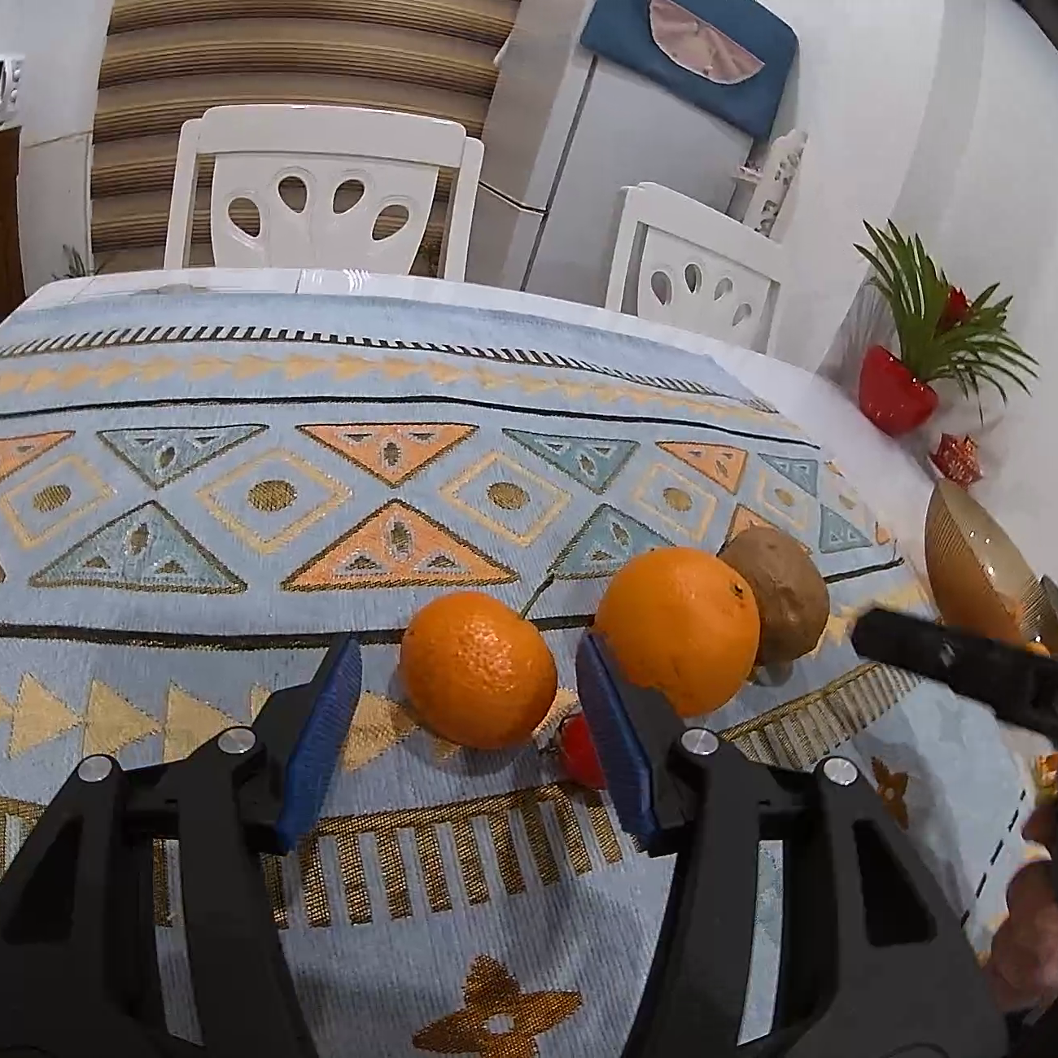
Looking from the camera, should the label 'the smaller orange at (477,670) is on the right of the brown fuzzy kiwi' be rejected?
yes
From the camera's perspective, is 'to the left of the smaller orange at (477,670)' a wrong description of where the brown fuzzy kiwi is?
yes
